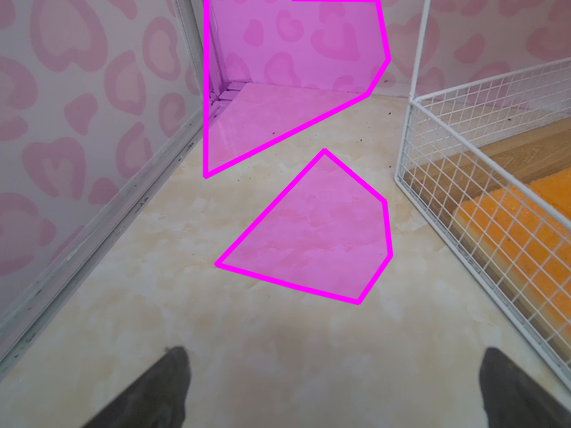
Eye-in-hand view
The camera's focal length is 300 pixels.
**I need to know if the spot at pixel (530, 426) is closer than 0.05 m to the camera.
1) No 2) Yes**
1

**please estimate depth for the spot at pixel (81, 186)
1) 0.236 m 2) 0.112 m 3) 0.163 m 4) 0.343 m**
4

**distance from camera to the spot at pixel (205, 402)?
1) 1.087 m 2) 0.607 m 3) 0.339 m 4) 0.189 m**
4

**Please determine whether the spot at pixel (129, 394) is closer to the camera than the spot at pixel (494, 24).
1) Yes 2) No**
1

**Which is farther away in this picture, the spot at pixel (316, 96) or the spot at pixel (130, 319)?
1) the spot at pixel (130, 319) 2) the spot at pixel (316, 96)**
2

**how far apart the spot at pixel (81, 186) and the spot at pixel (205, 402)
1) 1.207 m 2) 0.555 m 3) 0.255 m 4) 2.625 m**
3

